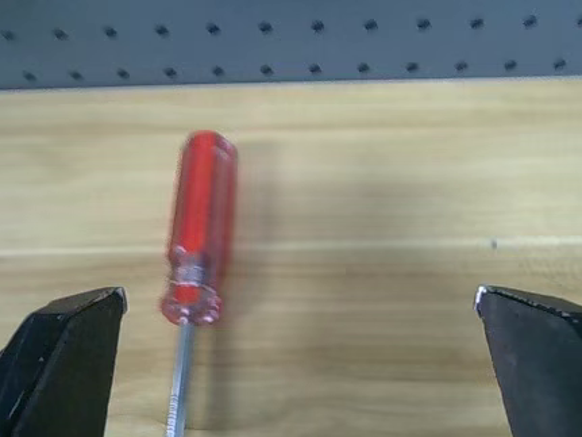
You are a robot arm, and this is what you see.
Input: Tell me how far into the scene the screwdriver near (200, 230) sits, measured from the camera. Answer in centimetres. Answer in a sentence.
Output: From where the picture was taken, the screwdriver near (200, 230) is about 20.3cm away.
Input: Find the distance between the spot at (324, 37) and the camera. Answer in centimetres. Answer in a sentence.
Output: The z-distance from the camera to the spot at (324, 37) is 24.6cm.
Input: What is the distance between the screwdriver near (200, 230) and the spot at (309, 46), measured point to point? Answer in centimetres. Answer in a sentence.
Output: The Euclidean distance from the screwdriver near (200, 230) to the spot at (309, 46) measures 10.5cm.
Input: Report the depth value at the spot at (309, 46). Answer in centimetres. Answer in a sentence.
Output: The spot at (309, 46) lies at roughly 25.1cm from the camera.
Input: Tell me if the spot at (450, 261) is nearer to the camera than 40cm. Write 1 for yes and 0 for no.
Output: 1
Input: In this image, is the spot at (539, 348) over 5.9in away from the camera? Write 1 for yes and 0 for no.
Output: 0
